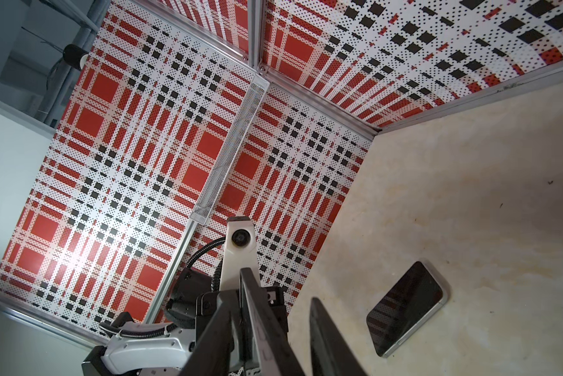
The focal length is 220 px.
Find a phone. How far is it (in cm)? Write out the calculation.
Location: (418, 295)
Edge pixels: (372, 340), (438, 274)
Apparent size = sqrt((438 - 372)**2 + (340 - 274)**2) = 93 px
Physical size ~ 14.7 cm
Depth = focal length * physical size / apparent size = 220 * 14.7 / 93 = 34.8 cm
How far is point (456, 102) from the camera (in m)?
0.45
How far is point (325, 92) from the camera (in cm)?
69.2
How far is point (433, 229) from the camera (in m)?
0.36
